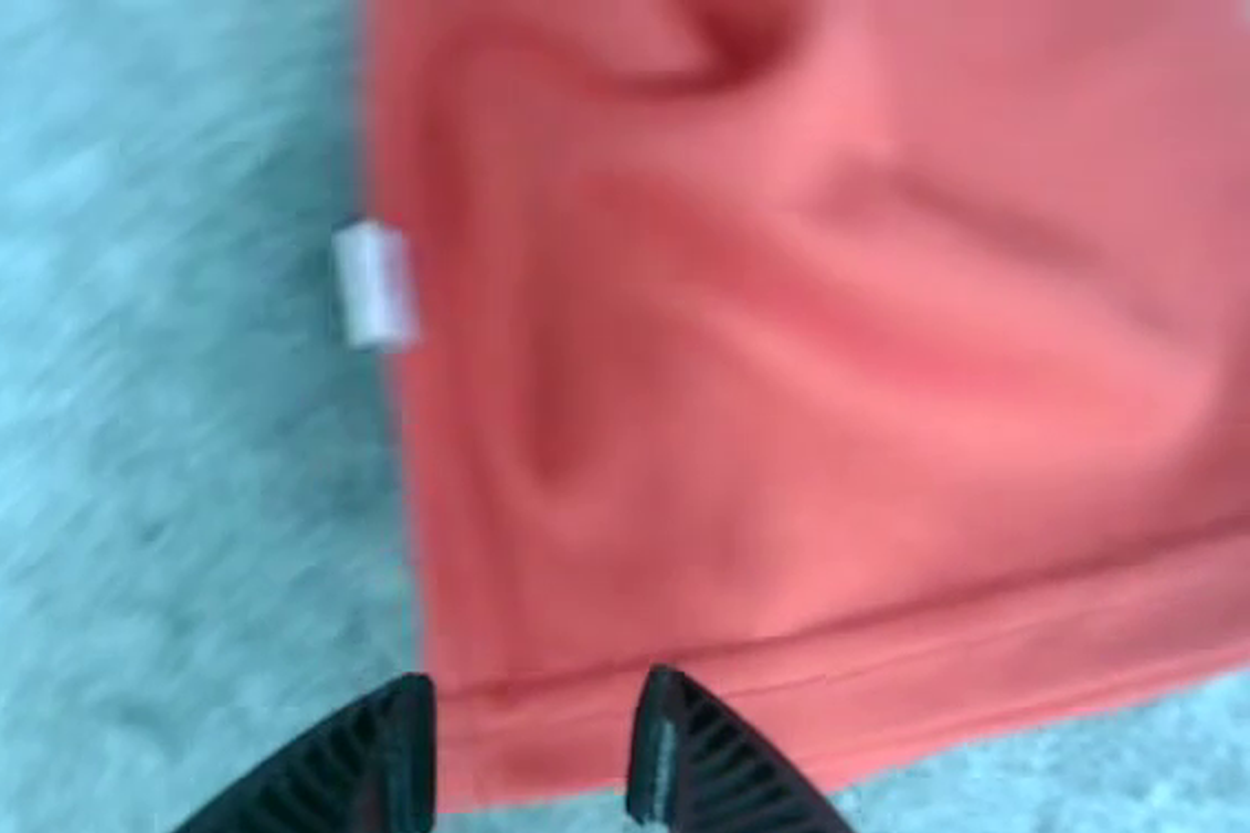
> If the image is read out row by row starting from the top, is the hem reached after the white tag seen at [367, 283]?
yes
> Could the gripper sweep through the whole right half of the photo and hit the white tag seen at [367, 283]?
no
